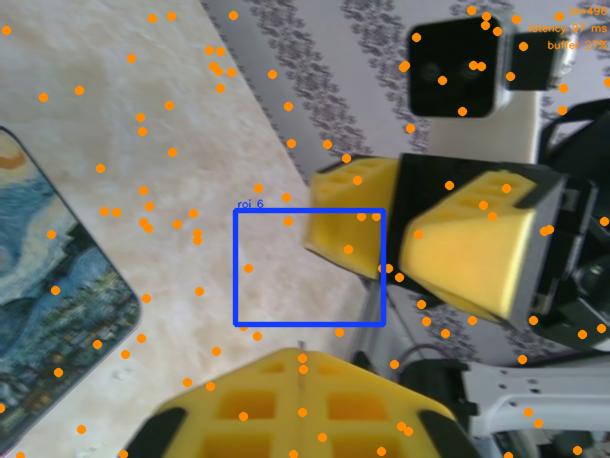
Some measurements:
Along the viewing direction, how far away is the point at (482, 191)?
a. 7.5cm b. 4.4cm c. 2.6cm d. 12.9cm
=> d
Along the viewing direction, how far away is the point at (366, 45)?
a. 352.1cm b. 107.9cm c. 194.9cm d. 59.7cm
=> d
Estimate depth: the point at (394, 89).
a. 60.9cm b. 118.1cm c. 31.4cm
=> a
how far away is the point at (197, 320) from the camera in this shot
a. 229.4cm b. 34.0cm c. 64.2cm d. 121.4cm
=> b
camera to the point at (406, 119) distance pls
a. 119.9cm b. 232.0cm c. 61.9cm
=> c
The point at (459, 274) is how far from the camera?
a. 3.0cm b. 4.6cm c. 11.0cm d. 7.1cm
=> c
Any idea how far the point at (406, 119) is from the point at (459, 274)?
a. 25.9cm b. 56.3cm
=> b
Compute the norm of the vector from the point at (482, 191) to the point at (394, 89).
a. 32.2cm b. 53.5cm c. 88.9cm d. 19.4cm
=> b
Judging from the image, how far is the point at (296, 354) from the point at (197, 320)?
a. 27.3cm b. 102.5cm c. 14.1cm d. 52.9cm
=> a
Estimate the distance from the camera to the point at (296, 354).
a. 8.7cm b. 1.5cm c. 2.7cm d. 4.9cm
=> a
